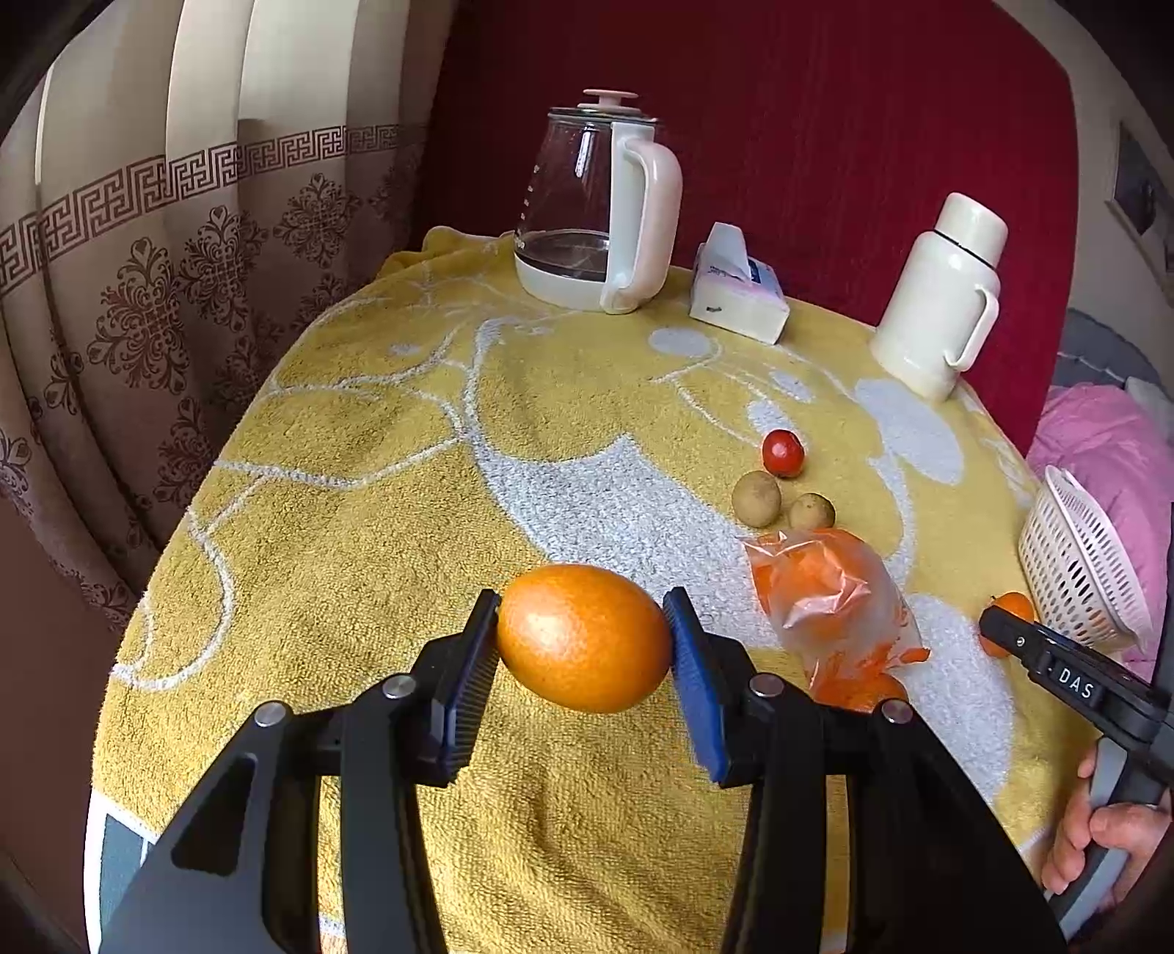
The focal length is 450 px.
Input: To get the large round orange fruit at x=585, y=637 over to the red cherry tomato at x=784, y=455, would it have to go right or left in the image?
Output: right
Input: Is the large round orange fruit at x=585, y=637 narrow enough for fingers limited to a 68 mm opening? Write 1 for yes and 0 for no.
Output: 1
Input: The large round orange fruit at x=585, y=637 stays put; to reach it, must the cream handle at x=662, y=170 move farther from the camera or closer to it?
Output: closer
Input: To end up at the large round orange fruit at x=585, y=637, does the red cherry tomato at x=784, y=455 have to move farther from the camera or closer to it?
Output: closer
